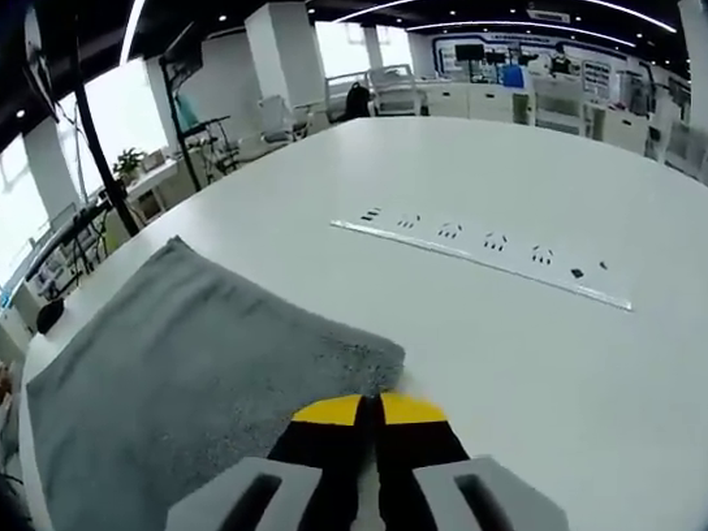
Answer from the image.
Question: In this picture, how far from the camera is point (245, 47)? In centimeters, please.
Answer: 356.3 cm

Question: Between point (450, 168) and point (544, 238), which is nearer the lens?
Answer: point (544, 238)

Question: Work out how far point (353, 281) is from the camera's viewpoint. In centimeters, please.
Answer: 20.5 cm

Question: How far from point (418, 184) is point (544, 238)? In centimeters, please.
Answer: 16.9 cm

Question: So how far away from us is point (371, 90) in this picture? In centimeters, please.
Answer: 233.7 cm

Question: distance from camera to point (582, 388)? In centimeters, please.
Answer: 9.8 cm

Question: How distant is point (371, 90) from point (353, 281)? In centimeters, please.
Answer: 276.6 cm

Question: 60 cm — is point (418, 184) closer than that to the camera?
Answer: yes

